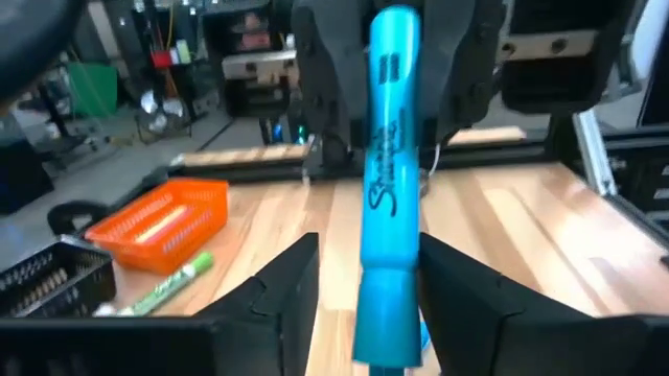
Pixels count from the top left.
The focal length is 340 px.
* **the spot at <51, 127> farther than the spot at <410, 290> by (centimeters):** 360.2
